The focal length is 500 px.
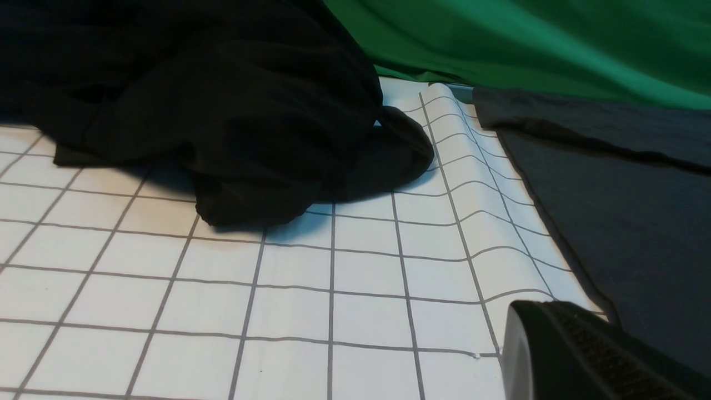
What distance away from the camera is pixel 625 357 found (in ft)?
0.30

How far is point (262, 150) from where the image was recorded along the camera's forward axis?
33.4cm

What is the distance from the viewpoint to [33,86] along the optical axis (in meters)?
0.41

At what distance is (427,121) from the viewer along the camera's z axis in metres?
0.51

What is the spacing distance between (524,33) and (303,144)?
13.86 inches

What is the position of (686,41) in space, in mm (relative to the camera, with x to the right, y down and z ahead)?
(379, -190, 579)

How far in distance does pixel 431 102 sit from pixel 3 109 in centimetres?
39.5

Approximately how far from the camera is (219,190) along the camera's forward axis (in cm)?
33.8

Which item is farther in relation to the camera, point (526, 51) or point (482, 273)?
point (526, 51)

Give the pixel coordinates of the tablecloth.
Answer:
[278,306]

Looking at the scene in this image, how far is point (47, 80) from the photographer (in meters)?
0.42

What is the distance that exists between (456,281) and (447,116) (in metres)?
0.22

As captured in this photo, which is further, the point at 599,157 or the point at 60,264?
the point at 599,157

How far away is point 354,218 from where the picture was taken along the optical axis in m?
0.38

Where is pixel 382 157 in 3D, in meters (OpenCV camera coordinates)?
(0.021, -0.041, 0.417)

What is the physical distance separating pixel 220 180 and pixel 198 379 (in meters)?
0.13

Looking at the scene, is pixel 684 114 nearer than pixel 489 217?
No

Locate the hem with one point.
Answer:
(544, 215)

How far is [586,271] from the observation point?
1.186 feet
